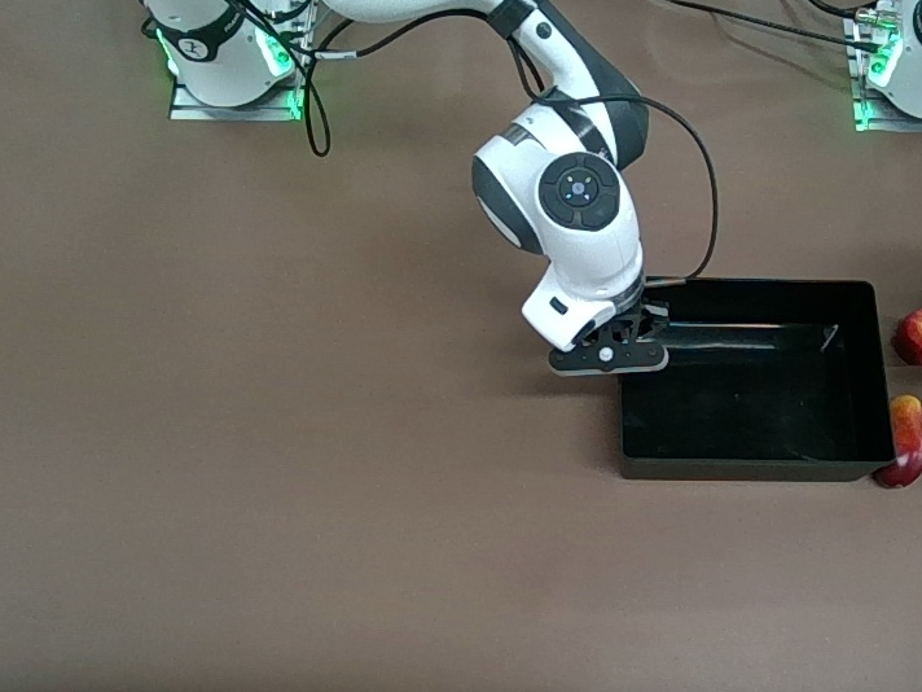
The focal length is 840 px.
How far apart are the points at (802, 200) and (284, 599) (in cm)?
88.3
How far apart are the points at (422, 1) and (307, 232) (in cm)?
55.5
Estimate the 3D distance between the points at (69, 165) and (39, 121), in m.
0.10
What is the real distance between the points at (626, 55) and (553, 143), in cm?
61.2
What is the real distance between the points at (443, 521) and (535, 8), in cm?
60.6
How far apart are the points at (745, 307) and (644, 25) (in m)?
0.49
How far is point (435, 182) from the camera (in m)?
1.22
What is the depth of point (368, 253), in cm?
118.8
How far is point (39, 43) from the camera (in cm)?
130.2
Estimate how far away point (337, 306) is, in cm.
116.1
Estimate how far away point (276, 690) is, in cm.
100.1
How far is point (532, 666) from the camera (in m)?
1.00
